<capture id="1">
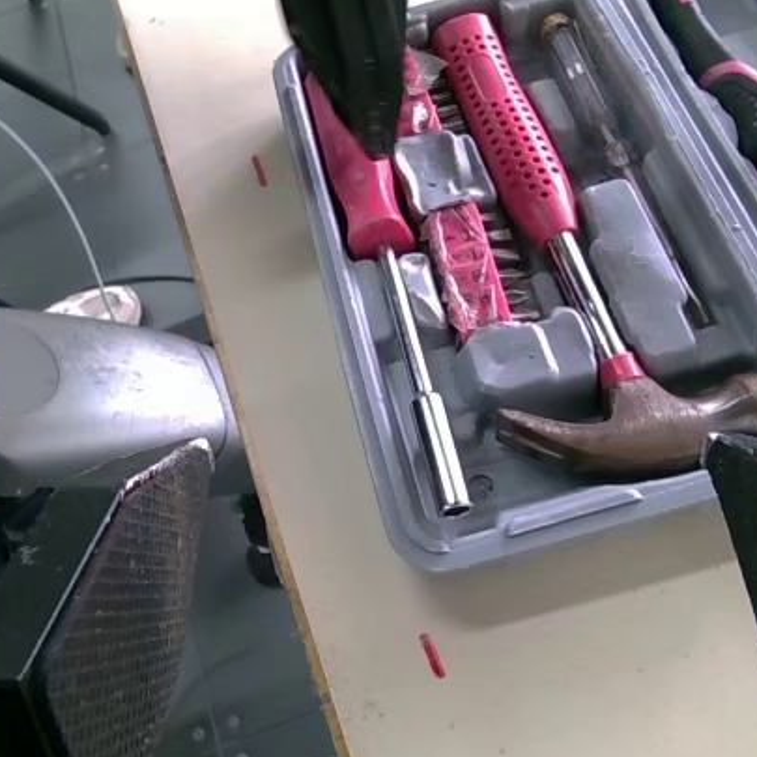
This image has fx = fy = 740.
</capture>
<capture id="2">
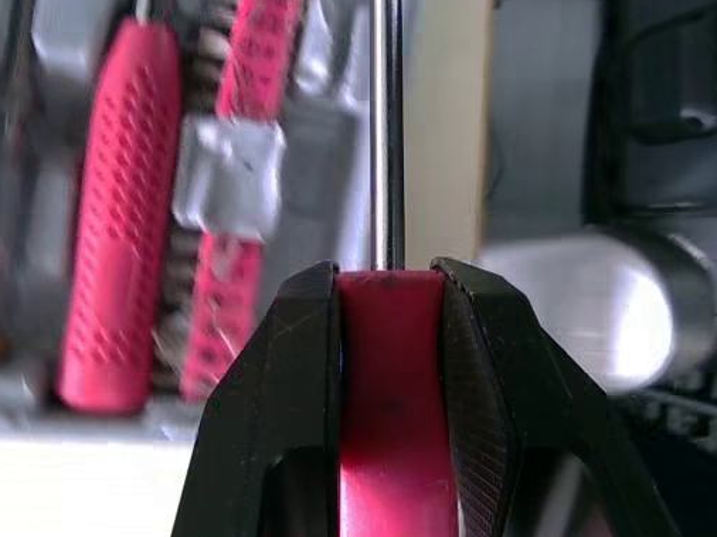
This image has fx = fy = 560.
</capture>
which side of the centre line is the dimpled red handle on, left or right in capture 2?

left

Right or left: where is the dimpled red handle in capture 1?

right

